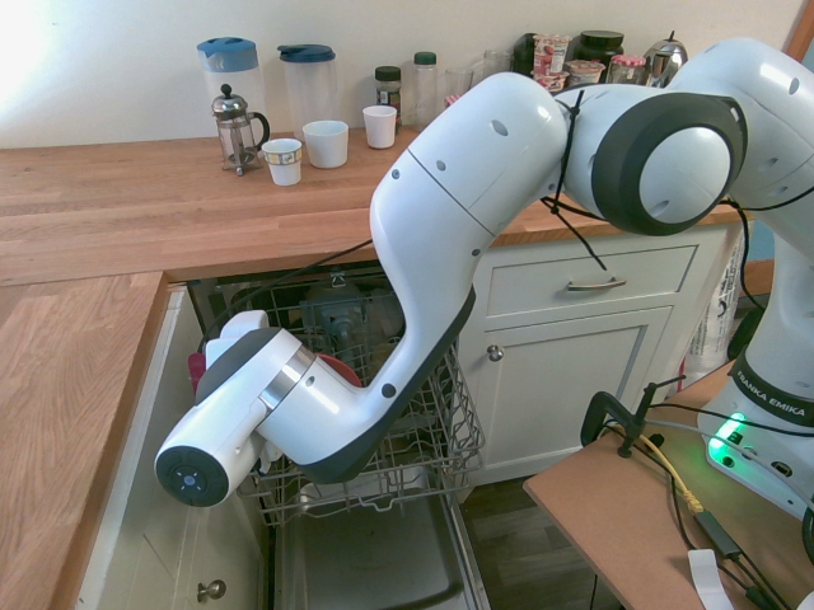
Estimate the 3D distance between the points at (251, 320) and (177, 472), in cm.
22.2
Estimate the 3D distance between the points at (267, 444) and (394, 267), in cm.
35.3
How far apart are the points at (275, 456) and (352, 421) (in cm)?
23.4
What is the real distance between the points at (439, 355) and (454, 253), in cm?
10.1
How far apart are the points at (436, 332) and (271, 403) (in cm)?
17.0
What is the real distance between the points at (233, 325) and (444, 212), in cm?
35.6
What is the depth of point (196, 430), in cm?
44.3
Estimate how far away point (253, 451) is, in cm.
49.3
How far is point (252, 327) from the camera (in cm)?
60.8
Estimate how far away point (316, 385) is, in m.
0.48
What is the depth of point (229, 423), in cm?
44.8
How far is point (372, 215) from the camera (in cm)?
40.3
